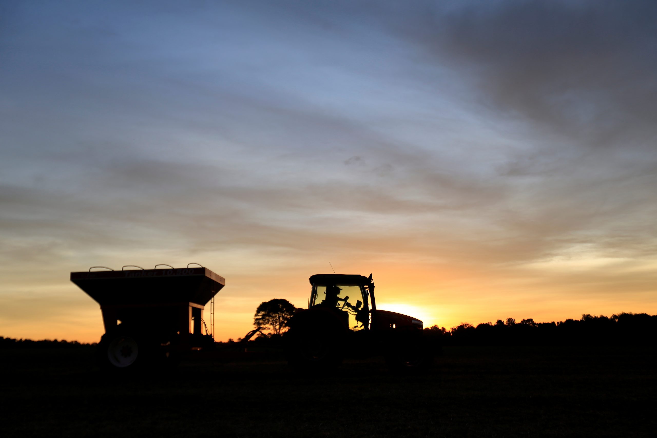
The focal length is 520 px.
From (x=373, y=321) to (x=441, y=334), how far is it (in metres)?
1.89

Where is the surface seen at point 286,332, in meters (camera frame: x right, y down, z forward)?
(-1.15, 3.07, 14.15)

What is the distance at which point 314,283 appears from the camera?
47.2 feet

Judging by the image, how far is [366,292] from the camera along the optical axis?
1430cm

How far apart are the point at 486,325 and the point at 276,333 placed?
29641 mm

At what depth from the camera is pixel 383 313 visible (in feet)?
47.5

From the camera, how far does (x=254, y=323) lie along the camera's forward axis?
21266mm

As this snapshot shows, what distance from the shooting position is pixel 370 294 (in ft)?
47.0

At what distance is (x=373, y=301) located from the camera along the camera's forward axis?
1428 centimetres

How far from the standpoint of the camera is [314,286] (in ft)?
47.5

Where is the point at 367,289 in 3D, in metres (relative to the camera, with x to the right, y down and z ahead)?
(1.06, 1.92, 14.33)

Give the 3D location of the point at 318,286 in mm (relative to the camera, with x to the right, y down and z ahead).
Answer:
(-265, 1861, 14430)

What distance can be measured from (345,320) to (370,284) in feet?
3.93

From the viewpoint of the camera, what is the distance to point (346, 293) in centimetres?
1429

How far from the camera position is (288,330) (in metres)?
14.2
